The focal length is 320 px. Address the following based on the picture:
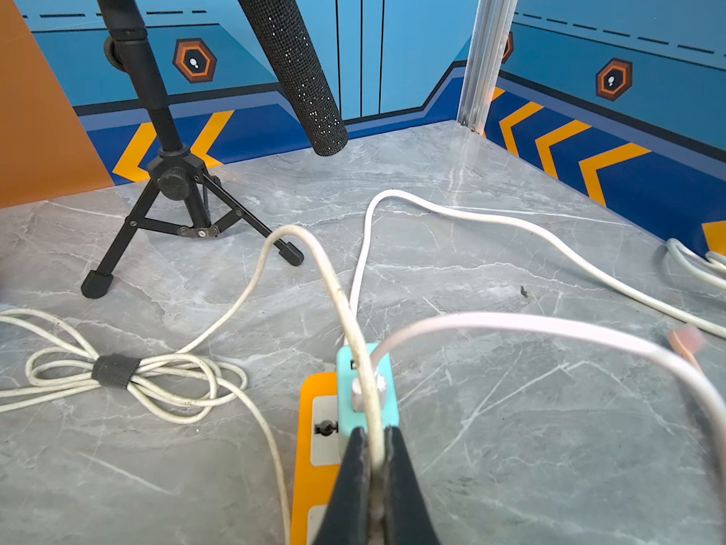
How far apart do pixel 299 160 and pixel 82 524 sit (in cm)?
38.6

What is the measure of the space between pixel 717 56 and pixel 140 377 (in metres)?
0.590

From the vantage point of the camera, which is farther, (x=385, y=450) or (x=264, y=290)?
(x=264, y=290)

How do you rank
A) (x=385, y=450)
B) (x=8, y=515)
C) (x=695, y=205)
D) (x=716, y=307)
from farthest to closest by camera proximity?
(x=695, y=205) → (x=716, y=307) → (x=8, y=515) → (x=385, y=450)

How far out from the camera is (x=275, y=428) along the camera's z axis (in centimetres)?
20.2

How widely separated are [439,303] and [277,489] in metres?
0.170

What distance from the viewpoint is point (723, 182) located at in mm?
330

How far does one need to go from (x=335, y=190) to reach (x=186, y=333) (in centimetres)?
22.3

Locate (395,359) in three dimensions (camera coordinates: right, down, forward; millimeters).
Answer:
(25, 60, 236)

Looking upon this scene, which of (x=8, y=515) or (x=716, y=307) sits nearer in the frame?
(x=8, y=515)

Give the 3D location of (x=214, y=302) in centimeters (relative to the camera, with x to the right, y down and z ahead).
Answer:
(-12.3, 2.3, 26.9)

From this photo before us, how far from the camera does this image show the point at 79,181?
39.8 cm

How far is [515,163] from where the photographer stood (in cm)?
45.3

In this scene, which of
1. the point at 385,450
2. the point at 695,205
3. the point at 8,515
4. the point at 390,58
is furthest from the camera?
the point at 390,58

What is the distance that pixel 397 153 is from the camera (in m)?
0.466

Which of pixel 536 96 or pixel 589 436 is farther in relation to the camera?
pixel 536 96

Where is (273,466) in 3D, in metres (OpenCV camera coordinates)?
(-0.052, 0.105, 0.189)

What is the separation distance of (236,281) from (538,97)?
0.516m

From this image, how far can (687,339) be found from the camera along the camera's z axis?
8.97 inches

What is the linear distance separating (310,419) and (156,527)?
0.299 ft

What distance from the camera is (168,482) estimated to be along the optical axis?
183mm

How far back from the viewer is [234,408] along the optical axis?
0.211 m

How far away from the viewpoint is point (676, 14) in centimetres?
32.1
